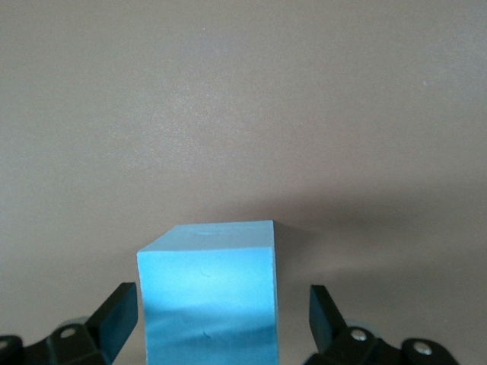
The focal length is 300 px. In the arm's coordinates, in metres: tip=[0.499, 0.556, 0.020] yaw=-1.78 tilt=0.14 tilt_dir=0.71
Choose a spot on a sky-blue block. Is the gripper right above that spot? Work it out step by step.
Sky-blue block: pixel (207, 274)
Going straight down, the gripper lands at: (226, 290)
Gap right in the image ≈ 0.000 m
Gap up in the image ≈ 0.024 m
Image right, in the arm's axes = (cos(yaw), sin(yaw)) = (cos(-1.78), sin(-1.78)) = (-0.208, -0.978)
Image up, in the arm's axes = (-sin(yaw), cos(yaw)) = (0.978, -0.208)
Move = gap right × image right + gap up × image up = 0.000 × (-0.208, -0.978) + 0.024 × (0.978, -0.208) = (0.023, -0.005) m
New position = tip + move = (0.499, 0.556) + (0.023, -0.005) = (0.522, 0.551) m
Length of the move = √(0.023² + (-0.005)²) = 0.024 m
Lined up (within 0.02 m)? 0.024 ≥ 0.02, so no
